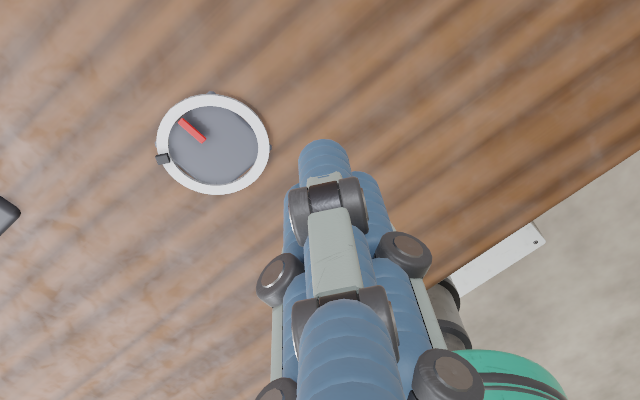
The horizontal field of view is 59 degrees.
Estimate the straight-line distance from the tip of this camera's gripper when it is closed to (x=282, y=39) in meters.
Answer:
0.425

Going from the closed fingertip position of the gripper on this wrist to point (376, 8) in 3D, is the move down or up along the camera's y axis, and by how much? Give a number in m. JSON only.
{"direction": "up", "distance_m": 0.188}

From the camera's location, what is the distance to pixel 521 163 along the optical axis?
26.08 inches

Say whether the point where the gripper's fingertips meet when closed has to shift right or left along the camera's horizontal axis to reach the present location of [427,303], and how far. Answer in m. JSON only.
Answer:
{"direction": "right", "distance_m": 0.023}

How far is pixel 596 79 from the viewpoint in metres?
0.611

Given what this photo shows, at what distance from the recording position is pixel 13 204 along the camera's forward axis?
2.133ft

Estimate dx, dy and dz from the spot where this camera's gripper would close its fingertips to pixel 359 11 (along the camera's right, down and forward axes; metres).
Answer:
(0.035, -0.185, 0.381)

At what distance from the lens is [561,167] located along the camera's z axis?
0.669 m

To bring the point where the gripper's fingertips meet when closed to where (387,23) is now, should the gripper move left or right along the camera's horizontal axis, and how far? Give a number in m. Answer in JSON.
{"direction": "right", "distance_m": 0.064}

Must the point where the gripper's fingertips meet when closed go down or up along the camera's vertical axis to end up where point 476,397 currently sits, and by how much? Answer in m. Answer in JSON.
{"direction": "down", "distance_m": 0.039}

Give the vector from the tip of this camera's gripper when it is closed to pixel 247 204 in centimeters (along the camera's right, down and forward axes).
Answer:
(-8.9, 0.5, 49.4)

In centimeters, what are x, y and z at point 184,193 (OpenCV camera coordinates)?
(-15.7, -0.8, 65.6)

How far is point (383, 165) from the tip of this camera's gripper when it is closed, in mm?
483

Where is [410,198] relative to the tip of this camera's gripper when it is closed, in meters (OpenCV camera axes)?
(0.105, -0.002, 0.503)

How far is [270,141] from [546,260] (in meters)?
1.386

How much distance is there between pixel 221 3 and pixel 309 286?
0.479m

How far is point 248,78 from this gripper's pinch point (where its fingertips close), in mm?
436

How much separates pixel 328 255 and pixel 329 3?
47.6cm

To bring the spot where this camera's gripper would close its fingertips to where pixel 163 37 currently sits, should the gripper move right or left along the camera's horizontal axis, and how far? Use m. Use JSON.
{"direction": "left", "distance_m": 0.157}

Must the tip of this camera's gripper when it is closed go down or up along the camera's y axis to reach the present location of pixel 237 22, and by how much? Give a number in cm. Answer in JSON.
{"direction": "up", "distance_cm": 17.4}
